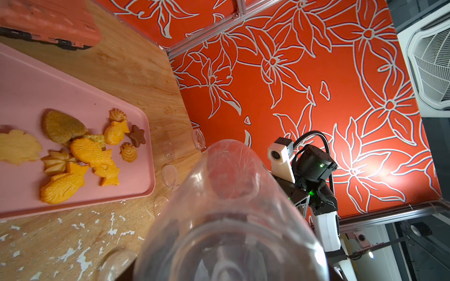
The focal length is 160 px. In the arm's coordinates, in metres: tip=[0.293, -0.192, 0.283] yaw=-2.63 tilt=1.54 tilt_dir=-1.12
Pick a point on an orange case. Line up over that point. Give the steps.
Orange case: at (57, 21)
Spot straight below the gripper: left of the picture
Gap right in the picture ≈ -0.215 m, after correcting for the viewing angle (in raw pixels, the point is right of the landing spot)
Gap up in the picture ≈ 0.248 m
Picture right, in the arm's axes = (cos(yaw), sin(yaw)) = (cos(-2.63), sin(-2.63)) = (-0.872, -0.490)
Picture up, in the arm's axes = (-sin(yaw), cos(yaw)) = (0.490, -0.872)
Move = gap right · picture right + gap up · picture up = -0.215 · (-0.872, -0.490) + 0.248 · (0.490, -0.872) = (0.309, -0.111) m
Target = tip + move = (0.293, -0.192) + (0.309, -0.111) = (0.602, -0.303) m
Distance to move = √(0.309² + (-0.111)²) = 0.328 m
Lined up already (within 0.02 m)? 0.328 ≥ 0.02, so no
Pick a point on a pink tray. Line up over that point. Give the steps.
Pink tray: at (47, 92)
Spot straight below the gripper: left of the picture
Gap right in the picture ≈ -0.141 m, after correcting for the viewing angle (in raw pixels, the point is right of the landing spot)
Gap up in the picture ≈ 0.201 m
Picture right, in the arm's axes = (cos(yaw), sin(yaw)) = (cos(-2.63), sin(-2.63)) = (-0.872, -0.490)
Picture up, in the arm's axes = (-sin(yaw), cos(yaw)) = (0.490, -0.872)
Move = gap right · picture right + gap up · picture up = -0.141 · (-0.872, -0.490) + 0.201 · (0.490, -0.872) = (0.221, -0.106) m
Target = tip + move = (0.293, -0.192) + (0.221, -0.106) = (0.514, -0.298) m
Distance to move = √(0.221² + (-0.106)²) = 0.245 m
Lined up already (within 0.02 m)? 0.245 ≥ 0.02, so no
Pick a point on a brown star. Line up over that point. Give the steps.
Brown star: at (136, 134)
Spot straight below the gripper: left of the picture
Gap right in the picture ≈ -0.003 m
Gap up in the picture ≈ 0.277 m
Picture right, in the arm's axes = (cos(yaw), sin(yaw)) = (cos(-2.63), sin(-2.63)) = (-0.872, -0.490)
Picture up, in the arm's axes = (-sin(yaw), cos(yaw)) = (0.490, -0.872)
Move = gap right · picture right + gap up · picture up = -0.003 · (-0.872, -0.490) + 0.277 · (0.490, -0.872) = (0.138, -0.240) m
Target = tip + move = (0.293, -0.192) + (0.138, -0.240) = (0.431, -0.432) m
Distance to move = √(0.138² + (-0.240)²) = 0.277 m
Lined up already (within 0.02 m)? 0.277 ≥ 0.02, so no
